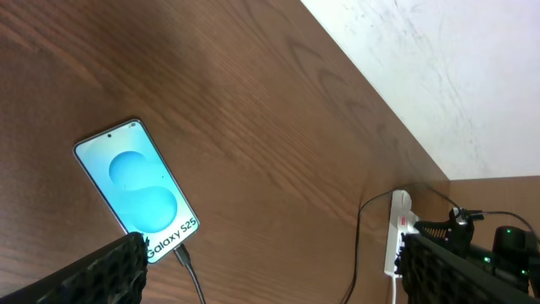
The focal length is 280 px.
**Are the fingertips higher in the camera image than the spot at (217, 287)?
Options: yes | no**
yes

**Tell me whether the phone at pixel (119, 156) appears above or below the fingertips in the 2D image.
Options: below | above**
above

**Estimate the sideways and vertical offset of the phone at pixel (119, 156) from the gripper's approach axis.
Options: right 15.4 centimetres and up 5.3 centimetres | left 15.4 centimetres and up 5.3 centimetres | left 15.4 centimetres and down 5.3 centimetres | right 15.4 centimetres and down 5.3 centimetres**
left 15.4 centimetres and down 5.3 centimetres

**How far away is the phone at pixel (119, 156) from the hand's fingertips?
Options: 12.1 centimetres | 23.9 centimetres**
23.9 centimetres

